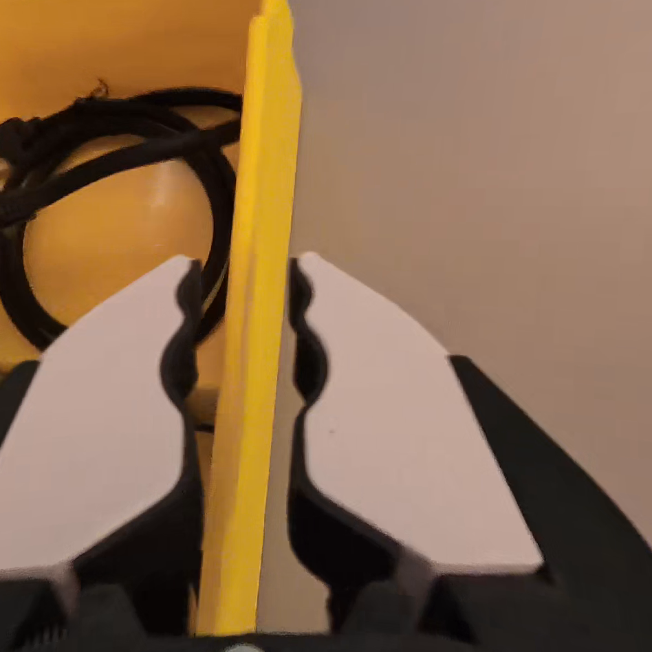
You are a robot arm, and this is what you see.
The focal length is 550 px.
* **additional distance the spot at pixel <18, 309> beyond the spot at pixel <93, 473>:** 16.8 centimeters
* **the spot at pixel <216, 465> camera depth:** 14.5 centimeters
* **distance camera to the spot at pixel <324, 379>:** 9.4 centimeters
* **spatial distance the spot at pixel <324, 379> to the spot at pixel <69, 478>:** 4.2 centimeters
